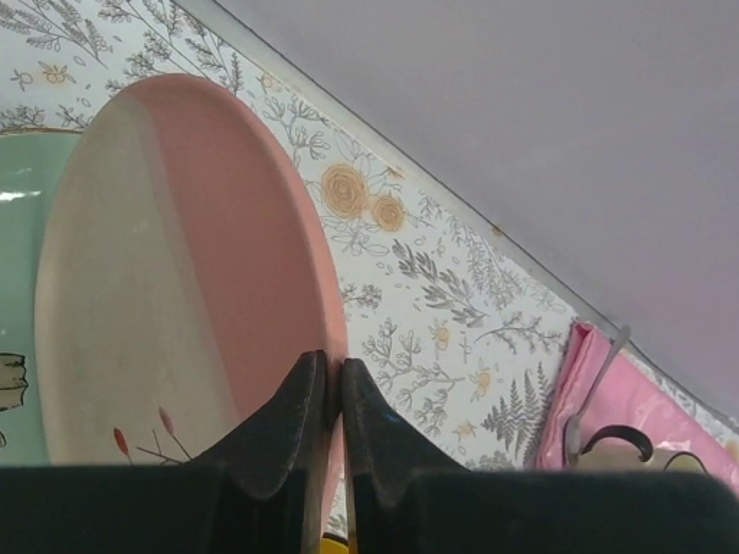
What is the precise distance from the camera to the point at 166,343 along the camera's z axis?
7.13 inches

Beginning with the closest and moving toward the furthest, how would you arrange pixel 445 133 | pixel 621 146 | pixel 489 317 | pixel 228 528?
pixel 228 528 < pixel 621 146 < pixel 445 133 < pixel 489 317

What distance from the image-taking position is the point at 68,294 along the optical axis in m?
0.215

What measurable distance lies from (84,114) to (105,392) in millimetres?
184

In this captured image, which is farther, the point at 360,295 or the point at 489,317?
the point at 489,317

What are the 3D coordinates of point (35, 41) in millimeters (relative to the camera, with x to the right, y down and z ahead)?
(-181, -128, 299)

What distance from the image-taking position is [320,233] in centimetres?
15.5

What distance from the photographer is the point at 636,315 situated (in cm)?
57.0

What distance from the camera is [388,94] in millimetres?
408

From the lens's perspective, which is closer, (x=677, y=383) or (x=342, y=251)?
(x=342, y=251)

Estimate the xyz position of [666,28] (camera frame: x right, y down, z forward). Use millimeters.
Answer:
(149, -125, 295)

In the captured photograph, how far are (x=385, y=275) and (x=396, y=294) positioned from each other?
0.017 metres

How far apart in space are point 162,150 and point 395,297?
26.4 centimetres

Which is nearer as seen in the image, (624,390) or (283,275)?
(283,275)

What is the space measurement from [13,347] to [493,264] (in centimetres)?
35.9

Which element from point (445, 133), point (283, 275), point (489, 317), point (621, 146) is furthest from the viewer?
point (489, 317)

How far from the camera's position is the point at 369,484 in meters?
0.066

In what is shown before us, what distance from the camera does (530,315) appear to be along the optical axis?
508mm

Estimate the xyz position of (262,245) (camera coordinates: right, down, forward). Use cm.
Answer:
(-3.0, -0.9, 16.0)

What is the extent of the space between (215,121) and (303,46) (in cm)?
24.9

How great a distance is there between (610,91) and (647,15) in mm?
55

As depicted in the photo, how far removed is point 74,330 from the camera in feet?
0.696

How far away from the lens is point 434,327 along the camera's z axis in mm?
442
